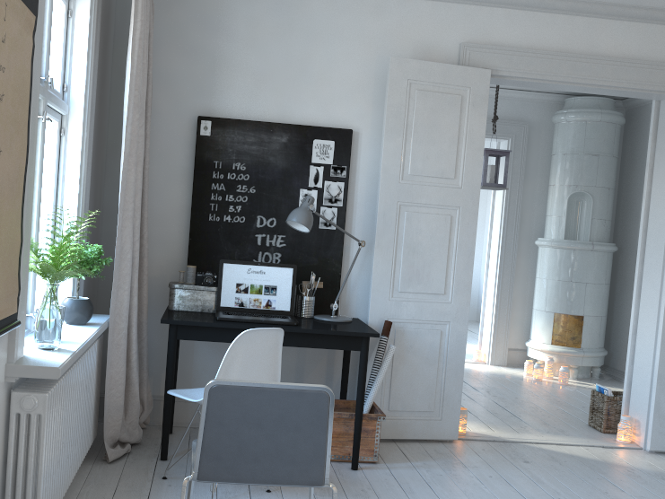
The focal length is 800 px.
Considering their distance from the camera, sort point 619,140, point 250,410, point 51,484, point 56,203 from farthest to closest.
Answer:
point 619,140
point 56,203
point 51,484
point 250,410

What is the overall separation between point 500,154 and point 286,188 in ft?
7.72

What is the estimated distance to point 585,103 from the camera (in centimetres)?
788

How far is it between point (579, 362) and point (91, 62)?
564 cm

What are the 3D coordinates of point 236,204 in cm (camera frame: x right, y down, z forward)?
(-59, -28, 483)

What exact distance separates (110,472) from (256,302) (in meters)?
1.23

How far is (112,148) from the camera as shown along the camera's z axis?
4.76m

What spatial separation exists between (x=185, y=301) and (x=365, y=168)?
1407 millimetres

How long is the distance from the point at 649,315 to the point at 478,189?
1.49 m

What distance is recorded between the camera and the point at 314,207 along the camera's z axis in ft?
14.8

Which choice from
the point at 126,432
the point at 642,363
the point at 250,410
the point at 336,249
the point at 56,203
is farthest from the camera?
the point at 642,363

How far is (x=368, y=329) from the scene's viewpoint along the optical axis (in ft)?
14.4

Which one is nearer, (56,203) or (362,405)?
(56,203)

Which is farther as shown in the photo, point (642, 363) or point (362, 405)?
point (642, 363)

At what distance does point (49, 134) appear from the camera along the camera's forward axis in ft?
12.2

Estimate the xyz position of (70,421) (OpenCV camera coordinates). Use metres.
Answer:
(-1.09, 0.72, 3.25)

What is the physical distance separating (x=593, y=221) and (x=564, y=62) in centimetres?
305

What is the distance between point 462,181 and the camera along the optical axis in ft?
16.4

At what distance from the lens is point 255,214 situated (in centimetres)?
485

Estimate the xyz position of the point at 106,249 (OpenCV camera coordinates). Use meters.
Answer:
(-1.38, 0.00, 4.78)

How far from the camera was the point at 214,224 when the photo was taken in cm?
481

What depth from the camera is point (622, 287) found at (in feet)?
27.0

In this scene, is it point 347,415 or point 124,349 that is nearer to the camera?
point 124,349
